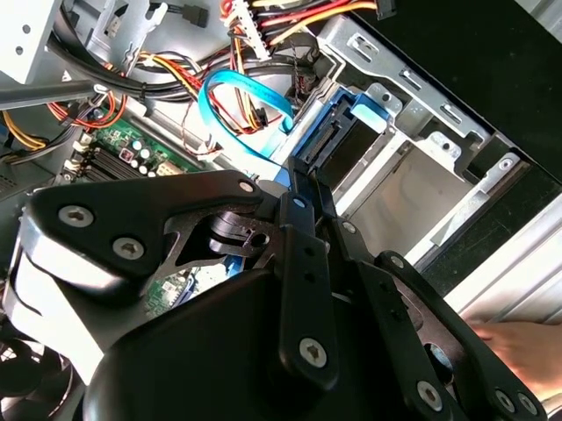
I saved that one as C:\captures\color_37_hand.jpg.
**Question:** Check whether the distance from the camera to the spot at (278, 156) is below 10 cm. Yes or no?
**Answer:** no

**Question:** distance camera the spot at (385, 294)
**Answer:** approximately 9.2 cm

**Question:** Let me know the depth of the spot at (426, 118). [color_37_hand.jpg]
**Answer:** approximately 15.8 cm

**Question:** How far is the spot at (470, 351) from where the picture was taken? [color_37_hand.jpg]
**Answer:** approximately 9.2 cm

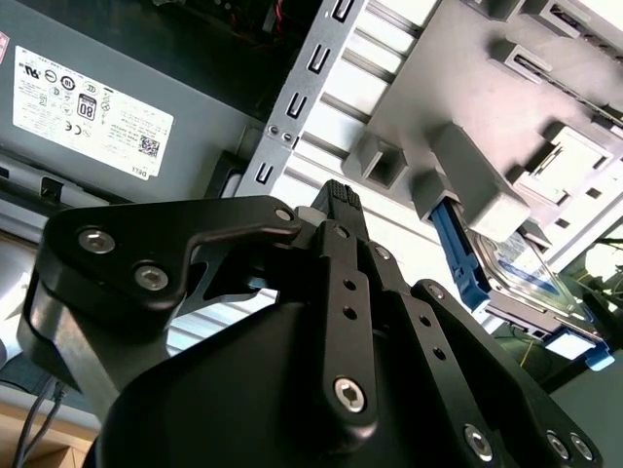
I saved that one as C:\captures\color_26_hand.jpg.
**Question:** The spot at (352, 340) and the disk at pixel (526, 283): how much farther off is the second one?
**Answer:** approximately 19.9 cm

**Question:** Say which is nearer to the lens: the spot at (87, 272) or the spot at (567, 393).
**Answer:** the spot at (87, 272)

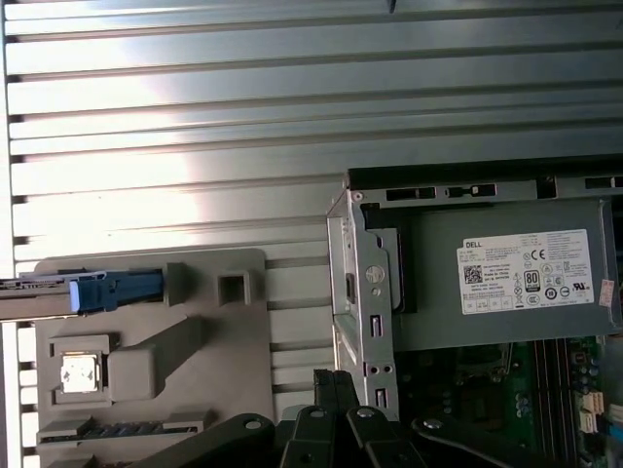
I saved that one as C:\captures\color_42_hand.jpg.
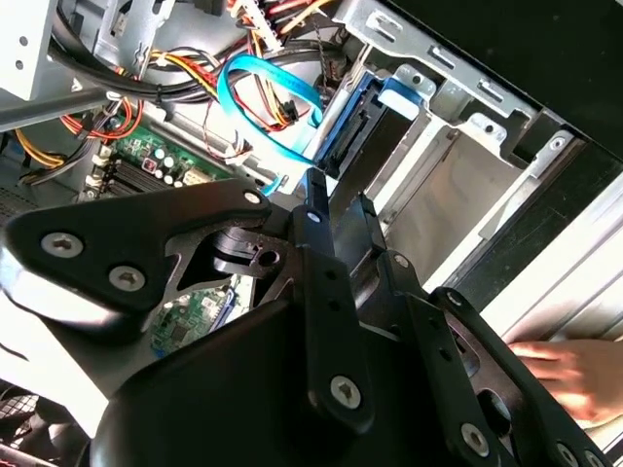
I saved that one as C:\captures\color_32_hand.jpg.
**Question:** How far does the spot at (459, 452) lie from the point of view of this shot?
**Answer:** approximately 6.4 cm

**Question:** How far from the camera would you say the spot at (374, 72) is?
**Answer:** approximately 15.7 cm

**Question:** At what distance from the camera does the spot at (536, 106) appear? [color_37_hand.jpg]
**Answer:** approximately 13.3 cm

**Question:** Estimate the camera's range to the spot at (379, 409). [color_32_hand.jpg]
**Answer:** approximately 7.2 cm

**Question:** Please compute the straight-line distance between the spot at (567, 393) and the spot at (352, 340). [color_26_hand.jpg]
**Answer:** approximately 216.3 cm

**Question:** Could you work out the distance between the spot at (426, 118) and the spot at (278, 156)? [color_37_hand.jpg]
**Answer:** approximately 7.1 cm

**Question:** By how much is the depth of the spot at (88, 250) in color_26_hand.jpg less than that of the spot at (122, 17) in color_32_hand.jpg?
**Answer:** 16.5 cm

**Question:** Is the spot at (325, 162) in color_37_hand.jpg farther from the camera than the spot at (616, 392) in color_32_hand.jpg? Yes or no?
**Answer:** no

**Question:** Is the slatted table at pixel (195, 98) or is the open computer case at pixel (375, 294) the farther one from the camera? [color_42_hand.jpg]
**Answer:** the slatted table

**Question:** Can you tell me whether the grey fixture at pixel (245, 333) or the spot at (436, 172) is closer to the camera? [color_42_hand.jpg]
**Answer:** the spot at (436, 172)

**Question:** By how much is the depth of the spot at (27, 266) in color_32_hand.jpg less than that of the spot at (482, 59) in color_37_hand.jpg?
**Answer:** 6.5 cm

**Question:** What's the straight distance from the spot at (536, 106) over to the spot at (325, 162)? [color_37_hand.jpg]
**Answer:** approximately 8.7 cm

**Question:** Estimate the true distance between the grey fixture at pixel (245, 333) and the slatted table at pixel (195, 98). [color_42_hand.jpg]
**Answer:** approximately 23.4 cm

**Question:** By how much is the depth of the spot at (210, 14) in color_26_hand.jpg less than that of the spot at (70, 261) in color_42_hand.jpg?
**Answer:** 8.0 cm

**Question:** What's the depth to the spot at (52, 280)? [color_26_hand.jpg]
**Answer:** approximately 7.0 cm

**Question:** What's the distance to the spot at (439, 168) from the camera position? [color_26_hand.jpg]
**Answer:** approximately 36.3 cm

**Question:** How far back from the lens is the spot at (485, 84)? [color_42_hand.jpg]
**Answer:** approximately 38.6 cm

